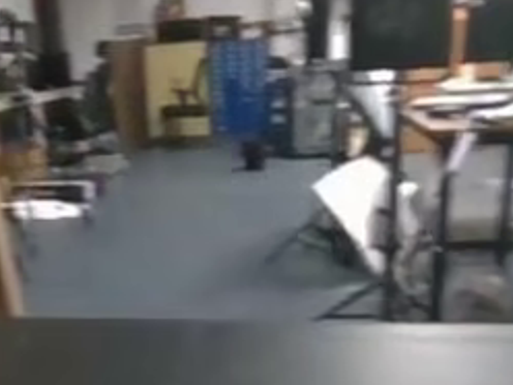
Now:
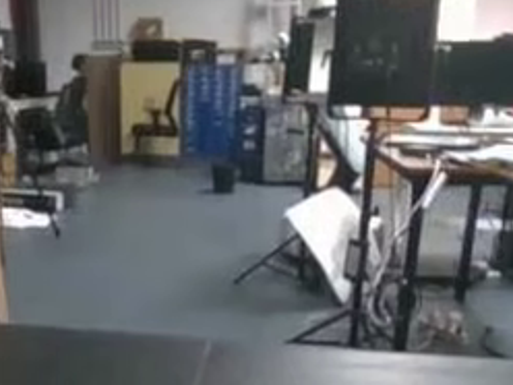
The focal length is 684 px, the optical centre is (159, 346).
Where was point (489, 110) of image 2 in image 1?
out of view
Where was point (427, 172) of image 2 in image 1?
[452, 134]
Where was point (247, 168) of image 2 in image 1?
[278, 143]
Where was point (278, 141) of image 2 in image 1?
[307, 113]
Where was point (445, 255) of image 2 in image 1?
[484, 218]
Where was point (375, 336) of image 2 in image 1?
[408, 306]
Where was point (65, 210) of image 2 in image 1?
[96, 198]
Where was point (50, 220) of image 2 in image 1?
[80, 209]
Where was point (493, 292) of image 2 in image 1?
out of view
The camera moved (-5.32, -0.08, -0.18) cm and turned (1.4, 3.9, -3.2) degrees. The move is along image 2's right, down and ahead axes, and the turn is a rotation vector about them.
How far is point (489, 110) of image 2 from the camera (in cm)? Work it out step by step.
Match in image 1: out of view, so can't triangulate
Depth ≈ 358.5 cm
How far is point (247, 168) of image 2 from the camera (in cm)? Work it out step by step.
Match in image 1: (278, 143)
Lens distortion: small
Without the rotation = (278, 143) rotated by (-1.4, -3.9, 3.2) degrees = (240, 169)
Disparity in x = 240 - 247 = -7 px, too small to triangulate
Depth ≈ 647.2 cm
